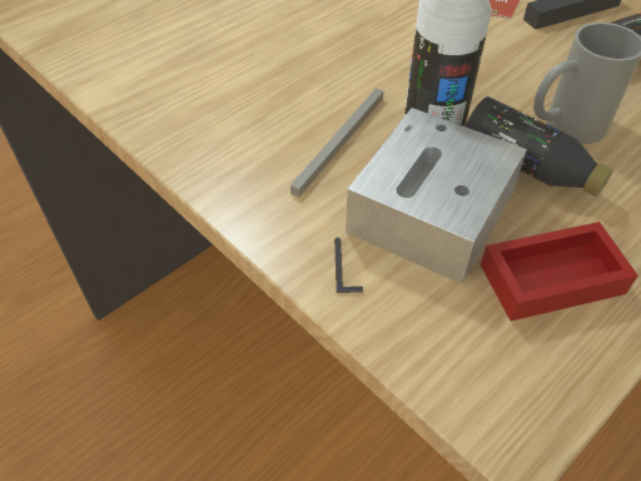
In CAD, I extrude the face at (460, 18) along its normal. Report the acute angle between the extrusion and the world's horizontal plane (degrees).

approx. 27°

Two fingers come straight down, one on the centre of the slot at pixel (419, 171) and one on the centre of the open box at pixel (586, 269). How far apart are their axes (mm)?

approx. 139 millimeters

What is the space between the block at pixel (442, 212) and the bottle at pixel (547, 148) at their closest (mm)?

approx. 18 millimeters

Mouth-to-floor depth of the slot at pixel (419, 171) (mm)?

approx. 21 millimeters

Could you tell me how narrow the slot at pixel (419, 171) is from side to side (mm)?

approx. 17 millimeters

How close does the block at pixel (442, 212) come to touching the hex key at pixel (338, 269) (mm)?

approx. 11 millimeters

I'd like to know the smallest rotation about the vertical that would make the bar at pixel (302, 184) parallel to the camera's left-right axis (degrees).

approx. 59°

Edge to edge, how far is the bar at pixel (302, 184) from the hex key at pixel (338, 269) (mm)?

approx. 65 millimeters

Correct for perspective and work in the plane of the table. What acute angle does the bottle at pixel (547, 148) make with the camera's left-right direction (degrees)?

approx. 41°

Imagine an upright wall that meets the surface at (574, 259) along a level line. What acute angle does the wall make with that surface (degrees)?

approx. 90°

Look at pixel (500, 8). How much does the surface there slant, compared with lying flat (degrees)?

approx. 0°

